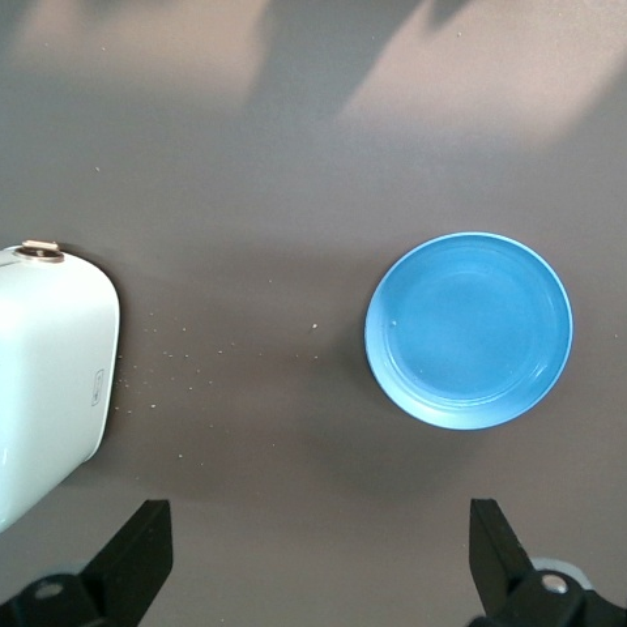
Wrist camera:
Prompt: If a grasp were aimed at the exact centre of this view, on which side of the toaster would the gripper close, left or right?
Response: Right

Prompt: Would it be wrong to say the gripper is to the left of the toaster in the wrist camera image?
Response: Yes

